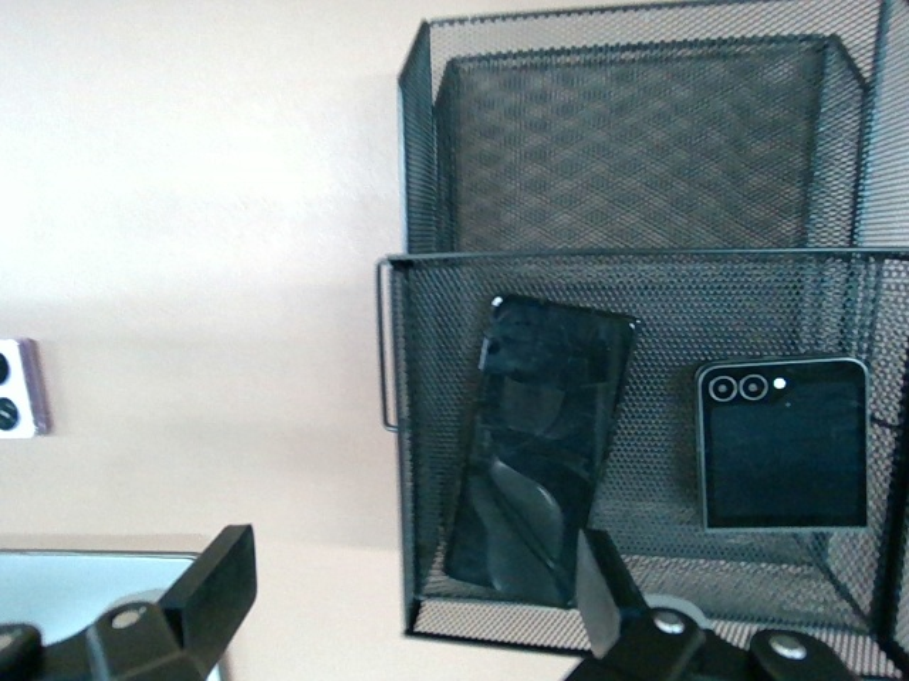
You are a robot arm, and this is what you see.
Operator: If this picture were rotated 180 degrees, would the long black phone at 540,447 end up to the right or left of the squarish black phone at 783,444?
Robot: right
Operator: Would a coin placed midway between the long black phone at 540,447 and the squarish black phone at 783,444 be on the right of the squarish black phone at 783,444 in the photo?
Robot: no
